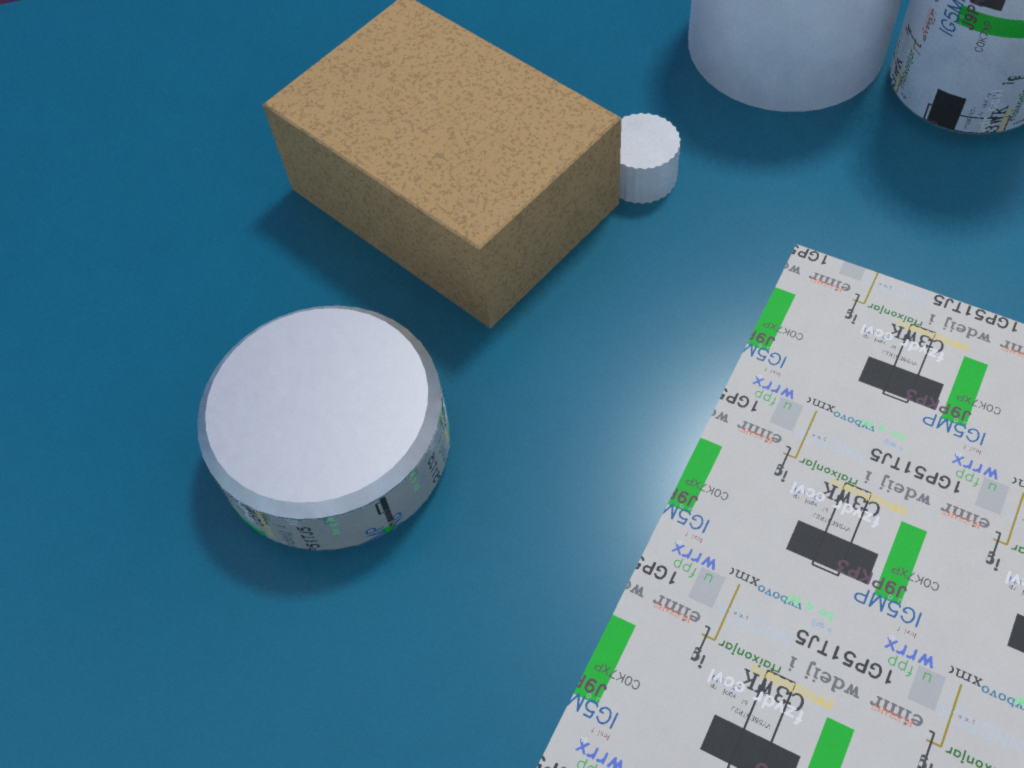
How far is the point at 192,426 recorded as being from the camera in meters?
0.413

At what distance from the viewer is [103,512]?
39.7 centimetres

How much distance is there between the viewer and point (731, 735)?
0.342 m

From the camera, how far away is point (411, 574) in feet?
1.237

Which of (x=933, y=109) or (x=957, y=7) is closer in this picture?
(x=957, y=7)

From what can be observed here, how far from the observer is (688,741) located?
1.123 feet

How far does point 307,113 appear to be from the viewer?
424mm

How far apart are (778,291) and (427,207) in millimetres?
142

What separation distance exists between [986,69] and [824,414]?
156mm

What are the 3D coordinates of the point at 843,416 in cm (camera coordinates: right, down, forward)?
(12.1, 1.2, 39.8)

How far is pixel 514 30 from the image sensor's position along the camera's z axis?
515mm

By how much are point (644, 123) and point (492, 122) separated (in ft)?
0.236

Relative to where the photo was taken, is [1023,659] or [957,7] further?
[957,7]

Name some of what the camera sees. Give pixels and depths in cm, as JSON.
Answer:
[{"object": "cap", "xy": [647, 158], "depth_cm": 44.0}]

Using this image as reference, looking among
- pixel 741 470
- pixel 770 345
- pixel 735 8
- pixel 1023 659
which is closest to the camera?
pixel 1023 659

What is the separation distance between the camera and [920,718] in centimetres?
34.1

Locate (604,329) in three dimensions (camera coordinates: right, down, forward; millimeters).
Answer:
(36, -21, 424)

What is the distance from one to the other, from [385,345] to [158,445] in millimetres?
99
